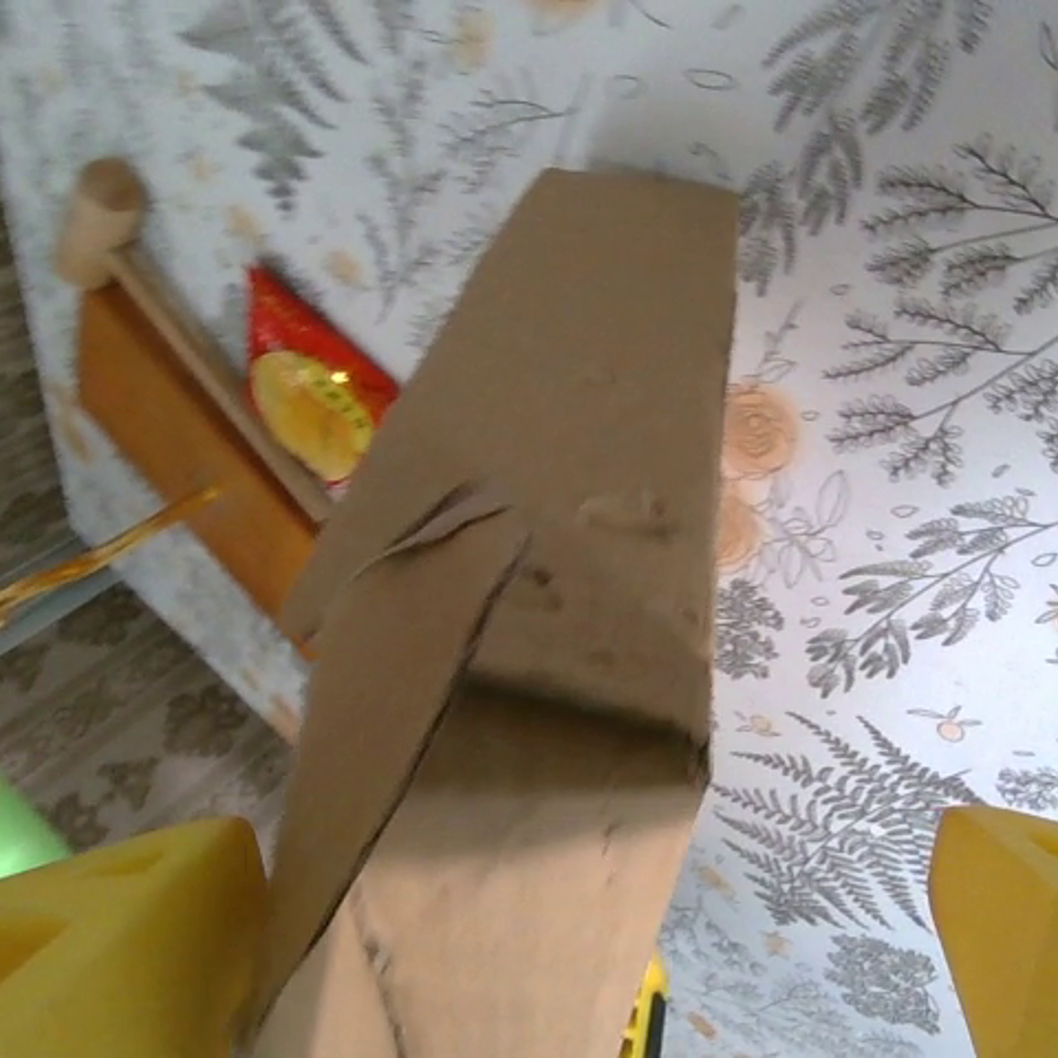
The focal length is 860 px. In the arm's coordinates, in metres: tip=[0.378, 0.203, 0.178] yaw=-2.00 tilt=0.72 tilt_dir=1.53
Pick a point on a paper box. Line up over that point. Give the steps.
Paper box: pixel (501, 600)
Spot straight below the gripper: (675, 766)
Offset right in the picture ≈ -0.026 m
Offset up in the picture ≈ 0.013 m
Picture right, in the arm's axes = (cos(yaw), sin(yaw)) = (cos(-2.00), sin(-2.00)) = (-0.416, -0.909)
Picture up, in the arm's axes = (-sin(yaw), cos(yaw)) = (0.909, -0.416)
Move = offset right × picture right + offset up × picture up = -0.026 × (-0.416, -0.909) + 0.013 × (0.909, -0.416) = (0.023, 0.018) m
New position = tip + move = (0.378, 0.203) + (0.023, 0.018) = (0.401, 0.221) m
Length of the move = √(0.023² + 0.018²) = 0.029 m
Lined up to begin with (within 0.02 m)? 0.029 ≥ 0.02, so no
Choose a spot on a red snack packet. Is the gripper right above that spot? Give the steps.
Red snack packet: pixel (320, 395)
Spot straight below the gripper: (675, 766)
Offset right in the picture ≈ -0.248 m
Offset up in the picture ≈ -0.095 m (measured parallel to the ground, though from here the point appears above the landing spot)
Picture right, in the arm's axes = (cos(yaw), sin(yaw)) = (cos(-2.00), sin(-2.00)) = (-0.416, -0.909)
Picture up, in the arm's axes = (-sin(yaw), cos(yaw)) = (0.909, -0.416)
Move = offset right × picture right + offset up × picture up = -0.248 × (-0.416, -0.909) + (-0.095) × (0.909, -0.416) = (0.017, 0.265) m
New position = tip + move = (0.378, 0.203) + (0.017, 0.265) = (0.395, 0.468) m
Length of the move = √(0.017² + 0.265²) = 0.266 m
Lined up (within 0.02 m)? 0.266 ≥ 0.02, so no
